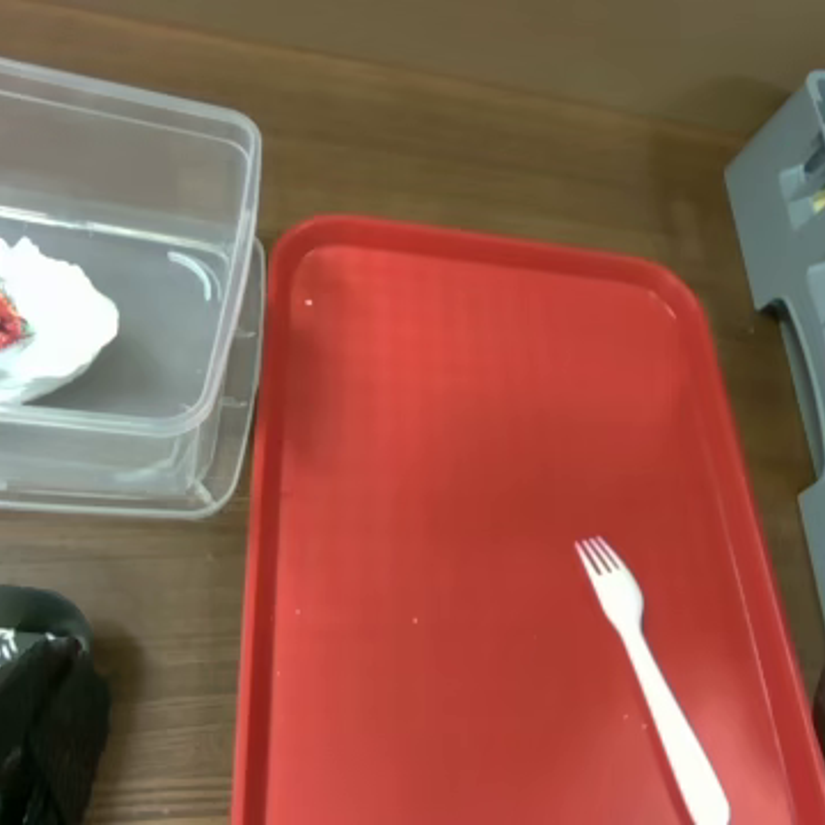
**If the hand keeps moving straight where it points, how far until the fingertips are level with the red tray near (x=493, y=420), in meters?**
0.331 m

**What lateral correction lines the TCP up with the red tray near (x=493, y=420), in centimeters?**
right 2.1 cm

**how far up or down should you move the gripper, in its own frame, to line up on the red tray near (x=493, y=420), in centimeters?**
down 12.9 cm

